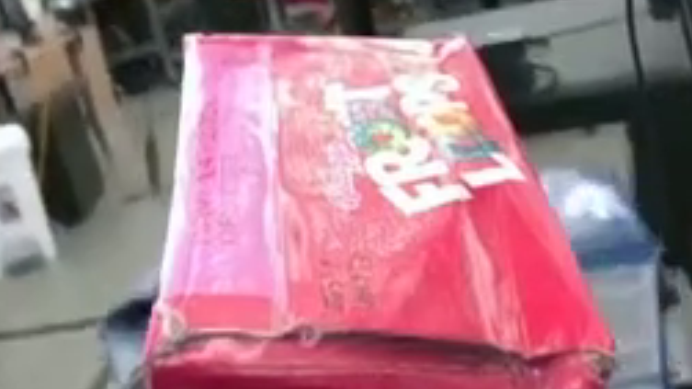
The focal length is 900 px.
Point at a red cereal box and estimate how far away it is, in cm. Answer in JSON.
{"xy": [381, 340], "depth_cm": 8.3}
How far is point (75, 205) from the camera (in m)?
4.529
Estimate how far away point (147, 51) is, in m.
5.645
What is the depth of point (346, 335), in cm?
8.3
